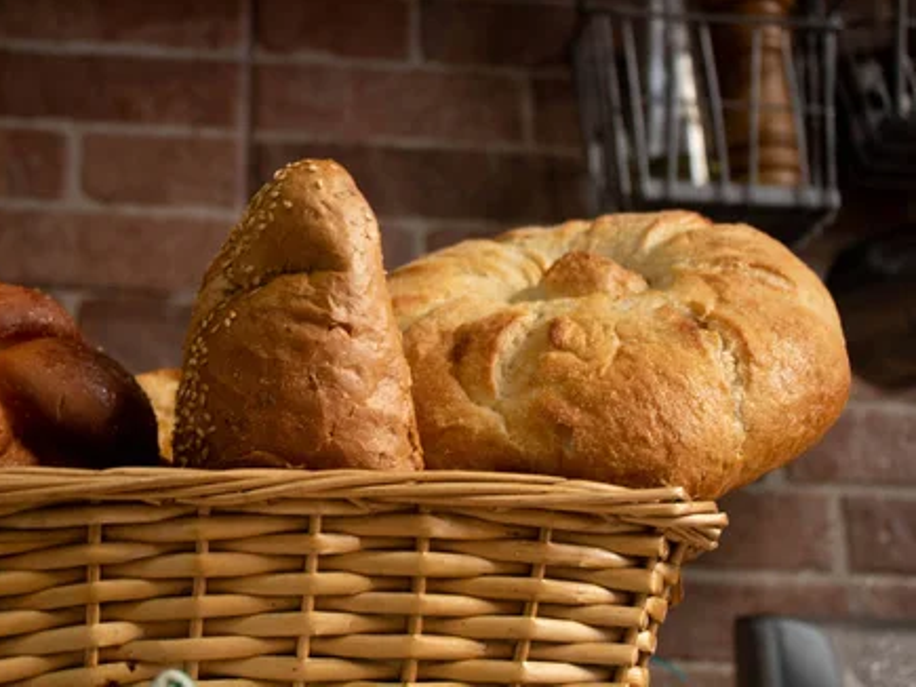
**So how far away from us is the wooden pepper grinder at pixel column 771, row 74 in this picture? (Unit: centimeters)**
About 134.5cm.

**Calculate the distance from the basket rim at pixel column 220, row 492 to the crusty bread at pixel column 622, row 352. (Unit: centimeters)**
About 21.1cm.

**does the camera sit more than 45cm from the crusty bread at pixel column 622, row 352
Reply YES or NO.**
YES.

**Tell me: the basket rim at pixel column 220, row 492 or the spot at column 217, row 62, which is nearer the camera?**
The basket rim at pixel column 220, row 492.

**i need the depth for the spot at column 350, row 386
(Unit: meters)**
About 0.883m.

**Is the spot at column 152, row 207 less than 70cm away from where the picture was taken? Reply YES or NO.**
NO.

